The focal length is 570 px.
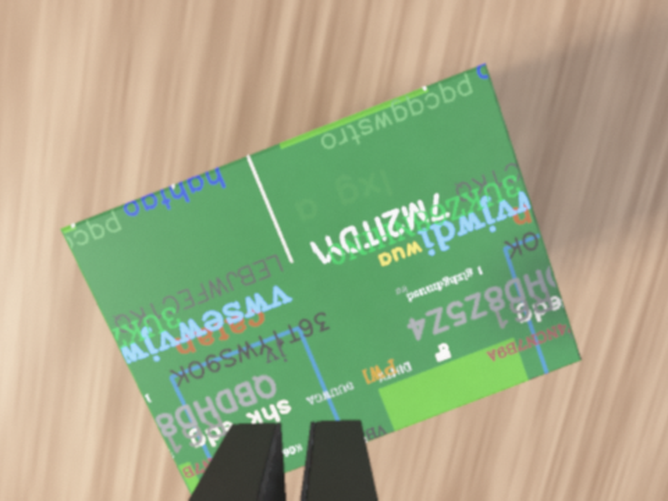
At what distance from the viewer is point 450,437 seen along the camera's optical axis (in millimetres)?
226

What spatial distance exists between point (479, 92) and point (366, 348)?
0.061 m

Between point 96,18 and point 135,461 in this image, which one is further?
point 135,461

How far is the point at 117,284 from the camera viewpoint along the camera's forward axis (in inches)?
4.93

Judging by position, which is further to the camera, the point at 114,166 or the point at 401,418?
the point at 114,166

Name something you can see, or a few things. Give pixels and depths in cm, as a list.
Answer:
- box (333, 277): 12.5 cm

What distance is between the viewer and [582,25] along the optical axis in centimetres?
19.8

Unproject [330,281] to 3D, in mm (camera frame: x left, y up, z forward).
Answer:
(1, -7, 126)

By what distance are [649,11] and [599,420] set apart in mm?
156

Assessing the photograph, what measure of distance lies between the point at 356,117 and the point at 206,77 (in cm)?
10.1

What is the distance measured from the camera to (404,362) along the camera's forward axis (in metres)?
0.129

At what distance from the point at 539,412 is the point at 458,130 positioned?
0.489 ft

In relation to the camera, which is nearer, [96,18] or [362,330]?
[362,330]

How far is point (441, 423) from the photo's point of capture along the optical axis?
0.737 feet

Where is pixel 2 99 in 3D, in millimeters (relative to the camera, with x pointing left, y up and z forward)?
(114, 52, 202)

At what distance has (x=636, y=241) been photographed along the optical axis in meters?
0.212

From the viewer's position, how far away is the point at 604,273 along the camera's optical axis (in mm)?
214

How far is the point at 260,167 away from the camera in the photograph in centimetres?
12.1
